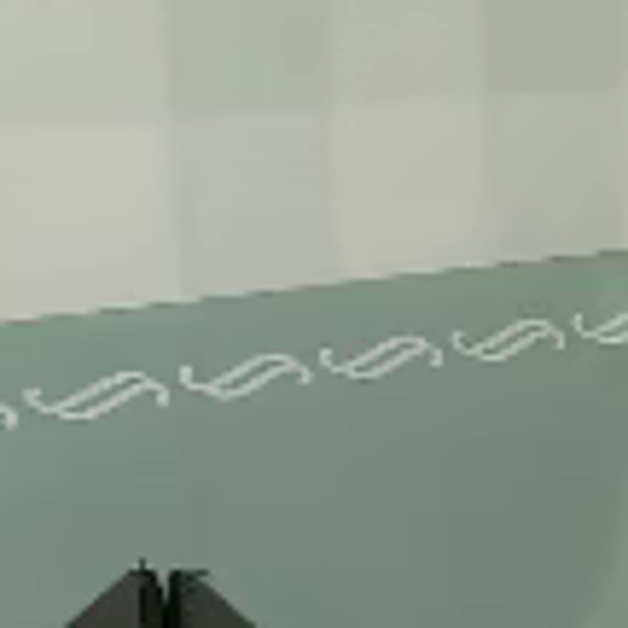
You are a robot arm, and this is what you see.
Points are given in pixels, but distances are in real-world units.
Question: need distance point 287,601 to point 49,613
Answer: Approximately 59mm.

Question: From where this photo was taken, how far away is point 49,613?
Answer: Approximately 305mm.

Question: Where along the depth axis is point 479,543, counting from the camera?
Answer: Approximately 354mm.

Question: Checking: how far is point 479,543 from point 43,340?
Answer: Approximately 126mm.

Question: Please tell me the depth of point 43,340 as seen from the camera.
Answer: Approximately 297mm.

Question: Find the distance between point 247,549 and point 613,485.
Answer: Approximately 105mm.

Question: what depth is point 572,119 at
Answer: Approximately 351mm.

